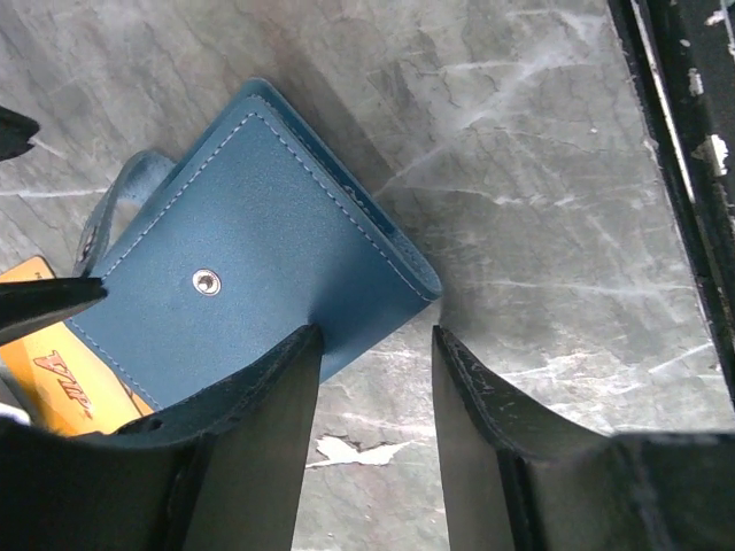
Operator: How far does the point at x=515, y=285 lie from the point of view of this shot?
Robot: About 14.2 centimetres from the camera.
Operator: From the viewpoint of this shot, is the point at x=180, y=413 under 4.3 centimetres away?
Robot: No.
Operator: Is the point at x=191, y=251 less than 30 centimetres from the camera?
Robot: Yes.
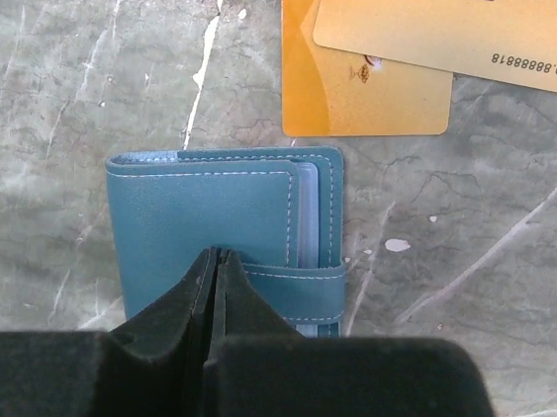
Operator: How far does the point at x=78, y=43 lie from the point of view of this shot?
Robot: About 13.6 centimetres from the camera.
Operator: From the viewpoint of this shot, is the point at x=424, y=240 under 8 centimetres away?
Robot: No.
Operator: Is the point at x=465, y=156 less than 10 centimetres from the camera?
Robot: No.
